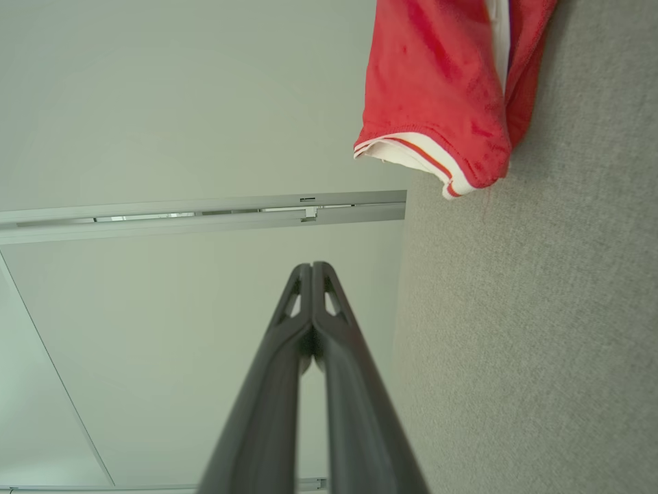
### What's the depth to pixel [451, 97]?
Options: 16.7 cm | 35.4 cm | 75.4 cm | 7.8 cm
16.7 cm

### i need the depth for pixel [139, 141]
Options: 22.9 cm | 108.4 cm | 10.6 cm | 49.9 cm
49.9 cm

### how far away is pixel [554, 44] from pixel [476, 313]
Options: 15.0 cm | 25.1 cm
15.0 cm

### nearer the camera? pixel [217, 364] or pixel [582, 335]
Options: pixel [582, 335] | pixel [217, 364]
pixel [582, 335]

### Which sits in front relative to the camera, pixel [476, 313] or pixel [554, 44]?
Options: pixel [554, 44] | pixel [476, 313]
pixel [554, 44]

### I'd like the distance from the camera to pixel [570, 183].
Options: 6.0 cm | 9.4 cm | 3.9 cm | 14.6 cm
14.6 cm

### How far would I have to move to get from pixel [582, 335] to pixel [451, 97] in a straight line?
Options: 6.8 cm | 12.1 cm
12.1 cm

